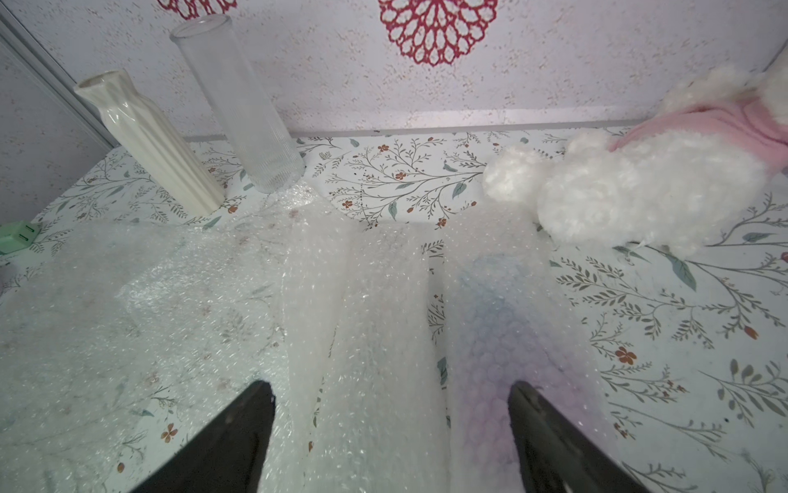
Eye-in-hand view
If this photo were printed and then turned round through a half circle, which side would the bubble wrap at (x=515, y=336) be on, right or left? -> left
To keep the bubble wrap at (x=515, y=336) in the shot while discarding one half, right or left, which half goes? -> left
